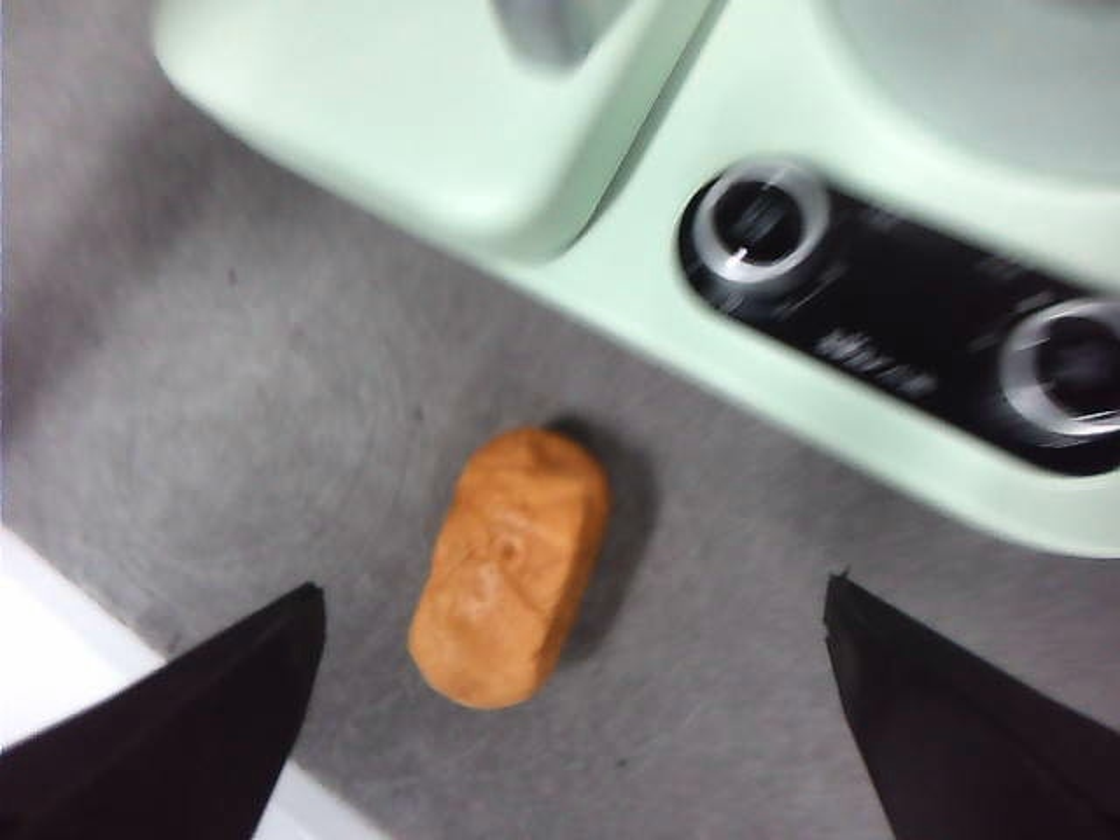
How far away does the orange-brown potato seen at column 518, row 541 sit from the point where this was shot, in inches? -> 10 inches
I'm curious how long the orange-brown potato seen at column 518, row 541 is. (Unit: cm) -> 9 centimeters
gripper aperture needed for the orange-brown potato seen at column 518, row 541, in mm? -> 50 millimeters
